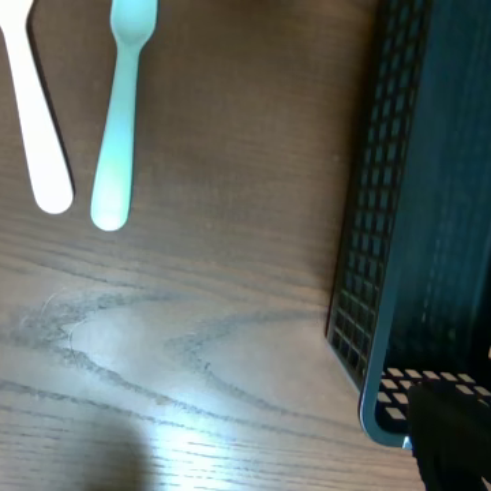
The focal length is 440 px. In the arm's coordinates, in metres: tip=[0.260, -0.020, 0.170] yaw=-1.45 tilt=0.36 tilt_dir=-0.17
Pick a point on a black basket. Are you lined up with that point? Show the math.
Black basket: at (480, 298)
Where the gripper would land: (165, 267)
Gap right in the image ≈ 0.209 m
Gap up in the image ≈ -0.022 m
Image right, in the arm's axes = (cos(yaw), sin(yaw)) = (cos(-1.45), sin(-1.45)) = (0.121, -0.993)
Image up, in the arm's axes = (-sin(yaw), cos(yaw)) = (0.993, 0.121)
Move = gap right * image right + gap up * image up = 0.209 * (0.121, -0.993) + (-0.022) * (0.993, 0.121) = (0.003, -0.210) m
Target = tip + move = (0.260, -0.020) + (0.003, -0.210) = (0.263, -0.230) m
Length of the move = sqrt(0.003^2 + (-0.210)^2) = 0.210 m
Lined up (within 0.02 m)? 0.210 >= 0.02, so no
